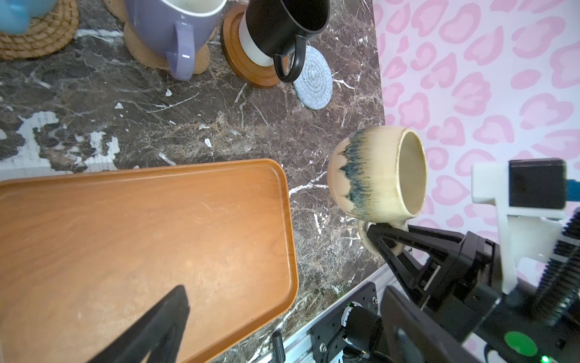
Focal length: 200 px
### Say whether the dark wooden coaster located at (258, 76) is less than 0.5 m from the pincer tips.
yes

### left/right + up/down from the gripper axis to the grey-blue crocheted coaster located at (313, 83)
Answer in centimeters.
The gripper should go 6.2 cm right and 6.9 cm up.

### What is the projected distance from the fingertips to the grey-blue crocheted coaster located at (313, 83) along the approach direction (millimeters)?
351 mm ahead.

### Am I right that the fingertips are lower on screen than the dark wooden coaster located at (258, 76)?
Yes.

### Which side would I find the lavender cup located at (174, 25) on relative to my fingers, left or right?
That's left.

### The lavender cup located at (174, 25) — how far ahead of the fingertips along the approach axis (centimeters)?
15.7 cm.

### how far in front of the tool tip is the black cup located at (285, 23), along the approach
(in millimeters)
Approx. 211 mm.

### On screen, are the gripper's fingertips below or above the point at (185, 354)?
The gripper's fingertips appear above the point at (185, 354) in the picture.

